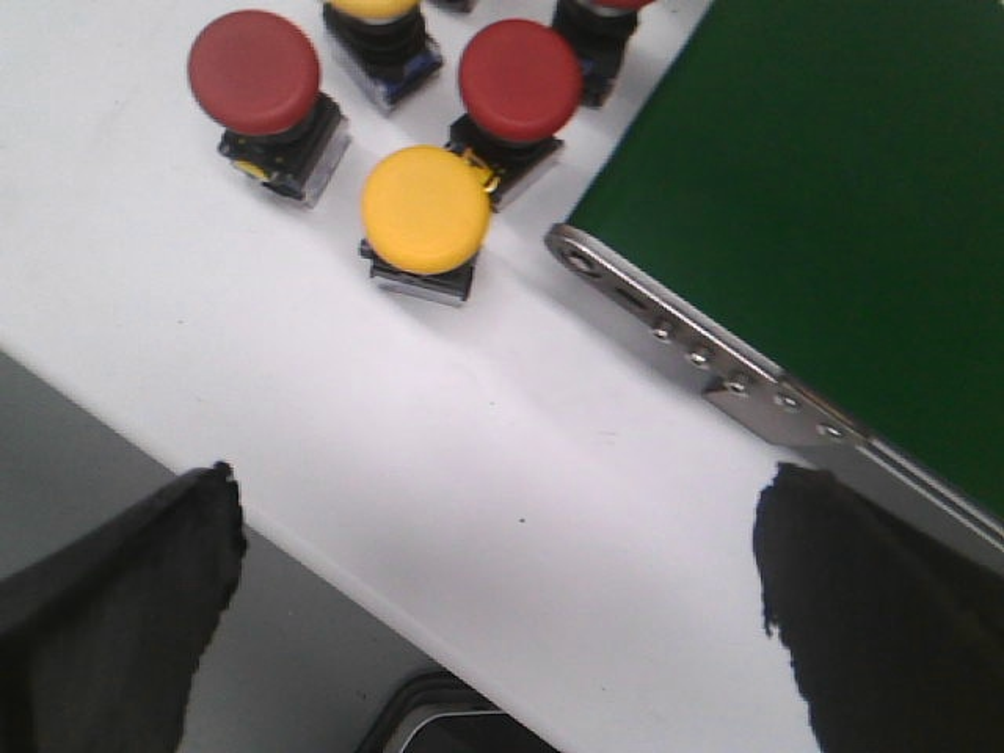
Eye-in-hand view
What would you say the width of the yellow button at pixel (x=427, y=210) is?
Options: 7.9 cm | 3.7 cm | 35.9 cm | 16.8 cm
3.7 cm
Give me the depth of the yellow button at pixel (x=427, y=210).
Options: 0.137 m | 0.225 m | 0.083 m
0.225 m
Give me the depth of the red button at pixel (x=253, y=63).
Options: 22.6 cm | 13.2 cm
22.6 cm
